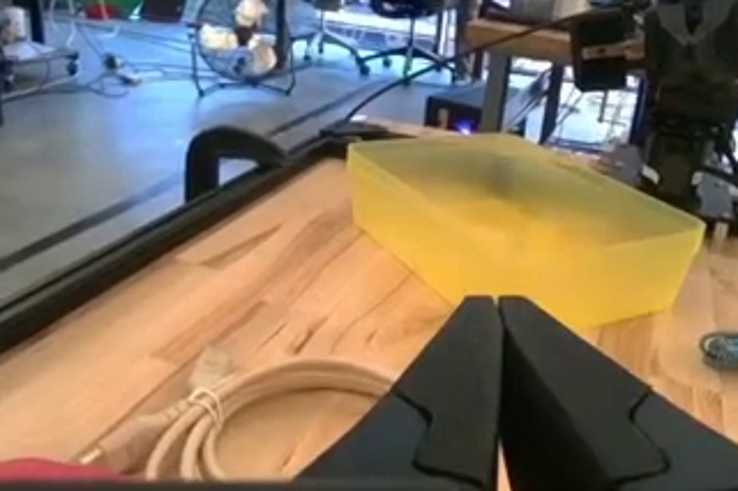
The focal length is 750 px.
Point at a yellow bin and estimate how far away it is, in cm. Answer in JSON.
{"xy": [490, 210], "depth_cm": 72.3}
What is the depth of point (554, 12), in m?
2.181
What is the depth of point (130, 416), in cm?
39.5
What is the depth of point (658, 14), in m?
0.553
